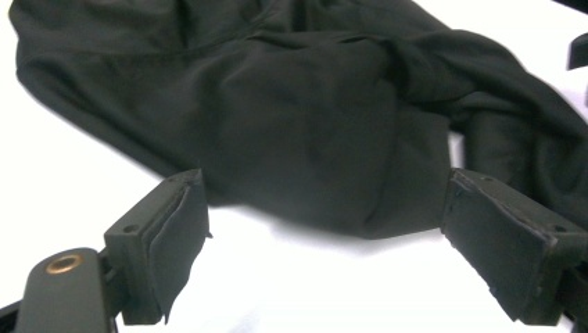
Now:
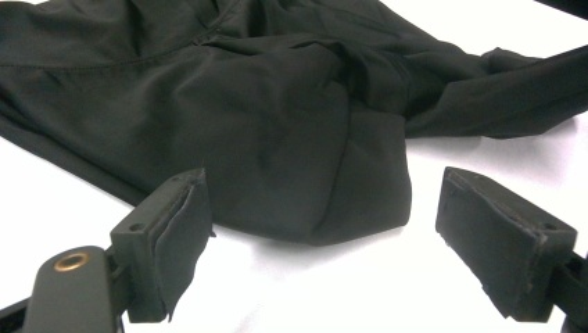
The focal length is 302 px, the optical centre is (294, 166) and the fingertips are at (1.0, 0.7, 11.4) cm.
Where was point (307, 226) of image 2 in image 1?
[357, 219]
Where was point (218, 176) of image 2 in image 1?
[267, 166]
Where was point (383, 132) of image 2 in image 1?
[429, 132]
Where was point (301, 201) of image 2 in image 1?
[352, 194]
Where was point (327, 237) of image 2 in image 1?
[377, 232]
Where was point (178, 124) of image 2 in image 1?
[227, 113]
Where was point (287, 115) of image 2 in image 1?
[338, 109]
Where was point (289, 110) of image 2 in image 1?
[339, 104]
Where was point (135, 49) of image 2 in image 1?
[182, 41]
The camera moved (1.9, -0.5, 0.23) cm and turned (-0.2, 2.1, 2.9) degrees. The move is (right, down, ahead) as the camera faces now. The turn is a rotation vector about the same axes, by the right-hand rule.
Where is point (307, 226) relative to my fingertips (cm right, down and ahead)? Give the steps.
Same point in image 1: (357, 219)
Lens distortion: small
Corrected for the turn = (357, 219) rotated by (0.2, -2.1, -2.9) degrees = (348, 215)
Parallax in x = 348 − 307 = 41 px
Pixels from centre = 348 − 294 = 54 px
Depth = (focal length × move right − pixels from centre × move ahead) ÷ parallax = (302 × 1.9 − 54 × 0.23) ÷ 41 = (573.8 − 12.42) ÷ 41 = 561.38 ÷ 41 = 13.7 cm
Right of the camera = (x − centre x) × depth ÷ focal length = (307 − 294) × 13.7 ÷ 302 = 0.6 cm
Down from the camera = (y − centre y) × depth ÷ focal length = (226 − 166) × 13.7 ÷ 302 = 2.7 cm
From the fingertips = (right, down, depth) − fingertips = (0.6, 2.7, 13.7) − (1.0, 0.7, 11.4) = (-0.4, 2.0, 2.3) cm
Would closing now pinch that exact spot? no
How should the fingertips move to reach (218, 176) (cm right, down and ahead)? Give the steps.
Same point in image 1: (267, 166)
Lens distortion: small
Corrected for the turn = (267, 166) rotated by (0.2, -2.1, -2.9) degrees = (256, 167)
Parallax in x = 256 − 218 = 38 px
Pixels from centre = 256 − 294 = -38 px
Depth = (focal length × move right − pixels from centre × move ahead) ÷ parallax = (302 × 1.9 − (-38) × 0.23) ÷ 38 = (573.8 − (-8.74)) ÷ 38 = 582.54 ÷ 38 = 15.3 cm
Right of the camera = (x − centre x) × depth ÷ focal length = (218 − 294) × 15.3 ÷ 302 = -3.9 cm
Down from the camera = (y − centre y) × depth ÷ focal length = (176 − 166) × 15.3 ÷ 302 = 0.5 cm
From the fingertips = (right, down, depth) − fingertips = (-3.9, 0.5, 15.3) − (1.0, 0.7, 11.4) = (-4.9, -0.2, 3.9) cm
Would closing now pinch that exact spot? no
